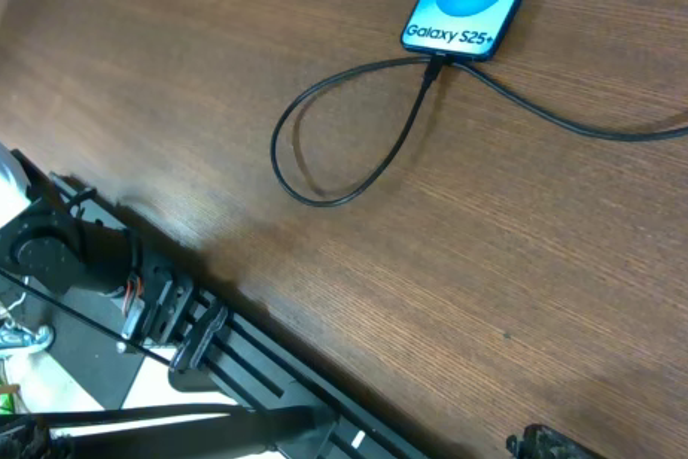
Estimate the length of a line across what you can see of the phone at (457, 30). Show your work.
Actual size ≈ 7.4 cm
Endpoints: (404, 30), (505, 30)
Size in the image = 505 - 404 = 101 px
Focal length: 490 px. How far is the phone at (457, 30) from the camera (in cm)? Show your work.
Depth = focal length · actual size / size in the image = 490 · 7.4 / 101 = 35.9 cm
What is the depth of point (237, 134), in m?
0.460
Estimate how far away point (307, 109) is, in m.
0.422
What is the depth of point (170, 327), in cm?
42.0
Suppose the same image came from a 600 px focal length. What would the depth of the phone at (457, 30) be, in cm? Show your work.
Depth = focal length · actual size / size in the image = 600 · 7.4 / 101 = 44.0 cm
